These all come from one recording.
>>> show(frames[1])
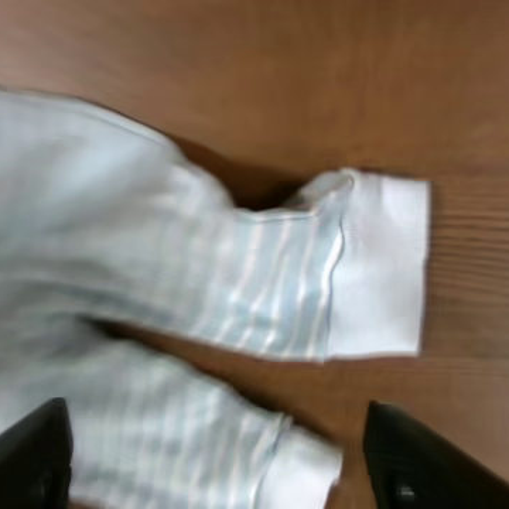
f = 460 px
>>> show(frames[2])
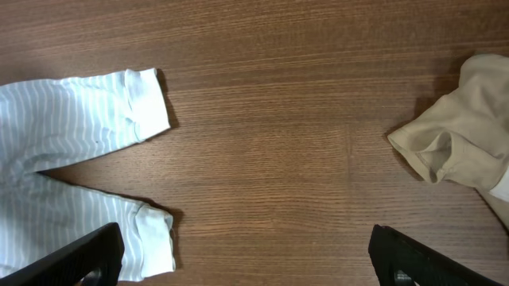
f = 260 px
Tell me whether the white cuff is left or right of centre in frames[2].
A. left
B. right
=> A.
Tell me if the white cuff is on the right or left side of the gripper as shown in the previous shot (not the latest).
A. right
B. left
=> A.
